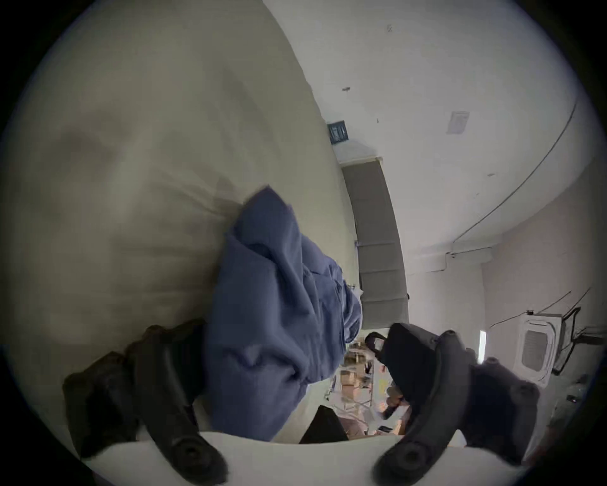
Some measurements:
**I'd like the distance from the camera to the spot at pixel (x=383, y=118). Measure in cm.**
87.4 centimeters

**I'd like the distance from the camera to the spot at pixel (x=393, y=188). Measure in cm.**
162.5 centimeters

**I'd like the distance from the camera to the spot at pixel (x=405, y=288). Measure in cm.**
88.9 centimeters

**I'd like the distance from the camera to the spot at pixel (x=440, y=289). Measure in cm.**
410.3 centimeters

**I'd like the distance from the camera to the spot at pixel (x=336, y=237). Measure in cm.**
52.6 centimeters

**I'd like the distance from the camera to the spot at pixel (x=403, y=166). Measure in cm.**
130.8 centimeters

